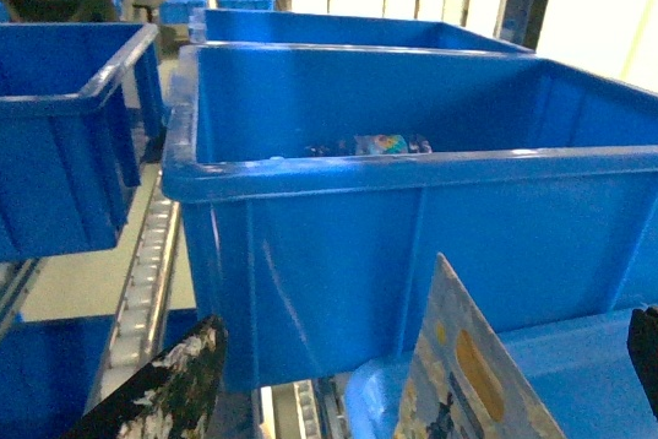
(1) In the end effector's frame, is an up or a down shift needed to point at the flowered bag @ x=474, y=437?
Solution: Down
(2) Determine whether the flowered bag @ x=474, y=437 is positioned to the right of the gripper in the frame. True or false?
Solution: True
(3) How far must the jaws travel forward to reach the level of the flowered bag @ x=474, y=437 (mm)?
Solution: 63 millimetres
